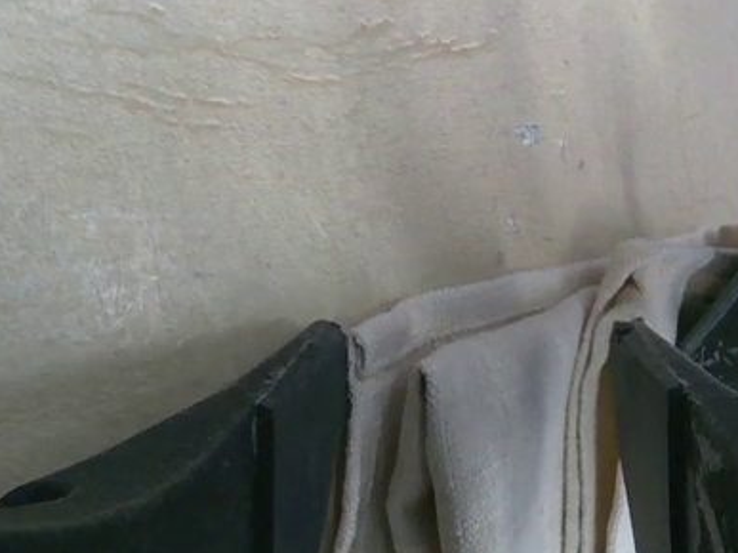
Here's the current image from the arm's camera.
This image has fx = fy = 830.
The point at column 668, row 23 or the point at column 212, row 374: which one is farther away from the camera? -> the point at column 668, row 23
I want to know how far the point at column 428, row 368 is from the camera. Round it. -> about 16 cm
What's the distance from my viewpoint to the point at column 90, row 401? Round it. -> about 13 cm
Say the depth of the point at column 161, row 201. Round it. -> about 14 cm
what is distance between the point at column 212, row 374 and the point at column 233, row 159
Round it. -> about 4 cm
